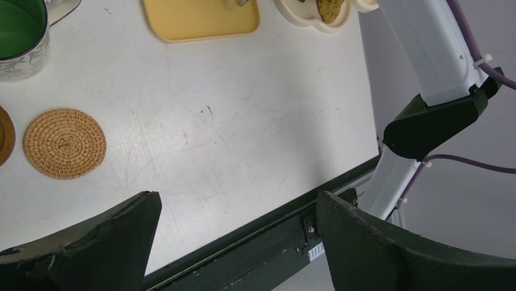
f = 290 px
**Am I, at my fingertips, closer than 20 centimetres to the yellow tray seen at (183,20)? (yes/no)**
no

**What is the remaining forward travel for the fingers to reach the patterned mug? Round it.**
28 centimetres

**In this picture, the patterned mug is left of the gripper or right?**
left

